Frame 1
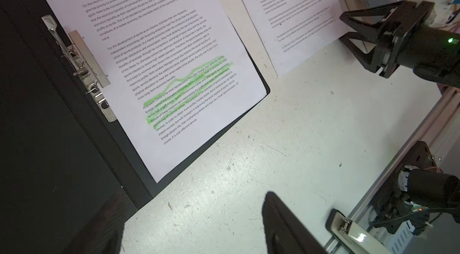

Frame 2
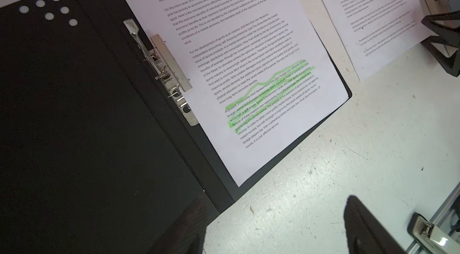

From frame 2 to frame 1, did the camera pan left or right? Right.
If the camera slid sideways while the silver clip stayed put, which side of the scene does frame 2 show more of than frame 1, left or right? Left.
